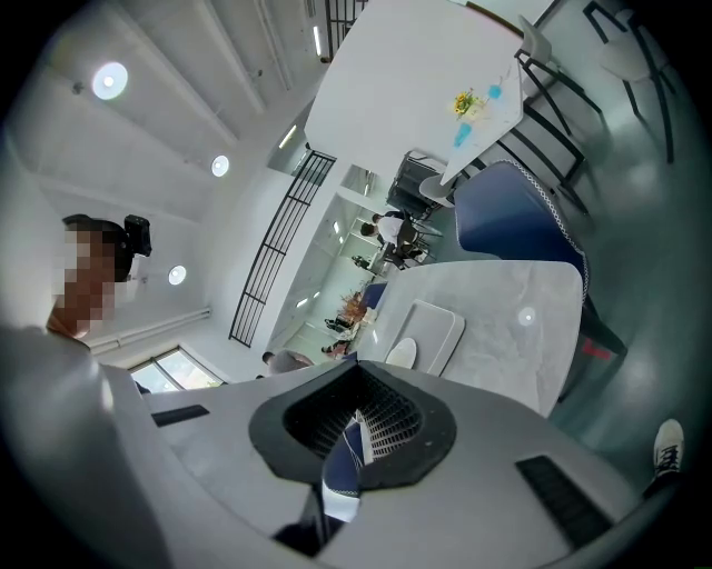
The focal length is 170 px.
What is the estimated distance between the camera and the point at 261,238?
393.6 cm

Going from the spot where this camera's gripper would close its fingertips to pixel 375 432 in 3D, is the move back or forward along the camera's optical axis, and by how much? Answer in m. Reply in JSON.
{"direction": "back", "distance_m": 0.028}

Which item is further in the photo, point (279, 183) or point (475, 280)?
point (279, 183)

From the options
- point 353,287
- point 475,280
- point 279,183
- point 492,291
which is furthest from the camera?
point 353,287

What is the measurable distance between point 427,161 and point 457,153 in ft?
6.927

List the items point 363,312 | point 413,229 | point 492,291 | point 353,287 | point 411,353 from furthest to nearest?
point 353,287 > point 413,229 > point 363,312 > point 411,353 > point 492,291

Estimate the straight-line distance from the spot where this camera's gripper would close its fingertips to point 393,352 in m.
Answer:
0.519

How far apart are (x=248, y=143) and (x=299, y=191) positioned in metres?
2.274

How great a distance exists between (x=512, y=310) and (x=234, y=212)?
17.487 feet

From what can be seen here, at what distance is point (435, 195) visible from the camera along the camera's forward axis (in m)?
1.228

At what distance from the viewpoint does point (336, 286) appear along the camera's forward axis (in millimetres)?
5827

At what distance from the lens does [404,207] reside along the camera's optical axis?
129.16 inches

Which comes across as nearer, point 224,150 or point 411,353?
point 411,353

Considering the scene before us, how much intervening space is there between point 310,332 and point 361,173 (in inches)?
218.59

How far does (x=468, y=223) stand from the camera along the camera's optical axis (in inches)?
20.33

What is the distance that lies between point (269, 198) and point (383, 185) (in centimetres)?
326.0

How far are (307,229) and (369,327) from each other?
3504 millimetres

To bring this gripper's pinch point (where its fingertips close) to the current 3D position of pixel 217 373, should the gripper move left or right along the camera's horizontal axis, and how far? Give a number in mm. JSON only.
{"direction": "left", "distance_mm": 3203}

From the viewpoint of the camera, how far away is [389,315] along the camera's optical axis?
0.854 meters

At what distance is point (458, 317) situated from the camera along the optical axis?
33.5cm

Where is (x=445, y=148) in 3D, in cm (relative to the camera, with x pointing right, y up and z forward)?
(147.5, 218.8, 218.4)

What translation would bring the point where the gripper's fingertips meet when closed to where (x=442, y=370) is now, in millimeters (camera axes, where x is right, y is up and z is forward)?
(196, -150, 217)

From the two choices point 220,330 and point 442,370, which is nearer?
point 442,370

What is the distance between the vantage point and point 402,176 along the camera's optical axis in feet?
9.282

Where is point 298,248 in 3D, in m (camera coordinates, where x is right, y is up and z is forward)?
(-1.452, 0.775, 4.027)

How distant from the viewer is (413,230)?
225.3cm

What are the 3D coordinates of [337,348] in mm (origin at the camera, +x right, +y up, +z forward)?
(-682, -2444, 5665)
